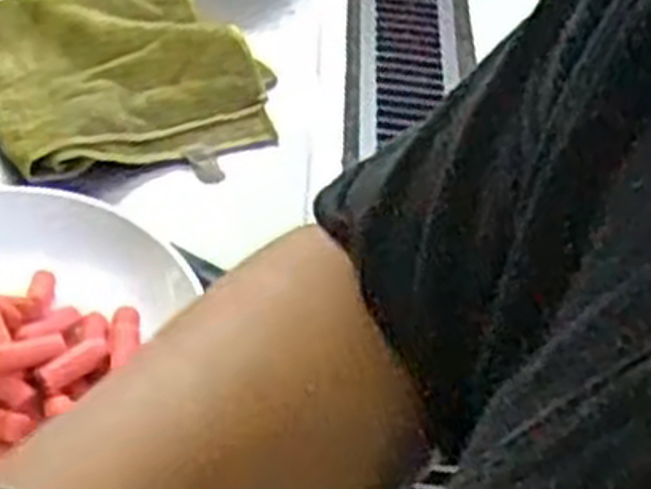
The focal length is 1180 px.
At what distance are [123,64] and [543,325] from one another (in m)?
0.58

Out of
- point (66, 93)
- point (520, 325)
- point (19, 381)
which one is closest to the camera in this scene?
point (520, 325)

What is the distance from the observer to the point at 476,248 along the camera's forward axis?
1.090ft

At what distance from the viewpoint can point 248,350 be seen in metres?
0.36

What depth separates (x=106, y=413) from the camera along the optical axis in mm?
329

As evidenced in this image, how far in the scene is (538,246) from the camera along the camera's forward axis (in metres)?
0.31

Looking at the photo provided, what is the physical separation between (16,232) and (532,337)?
473mm

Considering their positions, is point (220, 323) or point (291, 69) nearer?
point (220, 323)

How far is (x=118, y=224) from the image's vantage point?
744 mm

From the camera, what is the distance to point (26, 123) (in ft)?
2.60

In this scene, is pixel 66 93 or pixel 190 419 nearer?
pixel 190 419

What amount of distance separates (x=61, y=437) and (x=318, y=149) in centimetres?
55.7

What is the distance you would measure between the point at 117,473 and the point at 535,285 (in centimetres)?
12.4

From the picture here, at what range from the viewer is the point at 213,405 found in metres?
0.35

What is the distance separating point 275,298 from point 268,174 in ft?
1.46

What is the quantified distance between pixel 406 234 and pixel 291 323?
0.05 metres

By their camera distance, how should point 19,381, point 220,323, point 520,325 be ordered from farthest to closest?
point 19,381, point 220,323, point 520,325

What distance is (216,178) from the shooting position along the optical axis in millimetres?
807

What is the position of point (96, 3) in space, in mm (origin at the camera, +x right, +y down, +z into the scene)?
(-171, -180, 864)

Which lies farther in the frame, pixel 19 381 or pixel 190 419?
pixel 19 381

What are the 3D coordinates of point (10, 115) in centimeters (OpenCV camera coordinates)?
(-22.0, -8.9, 80.5)

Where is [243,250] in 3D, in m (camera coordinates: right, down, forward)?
(-0.057, 0.004, 0.818)

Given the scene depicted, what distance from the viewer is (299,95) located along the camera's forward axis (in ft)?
2.82
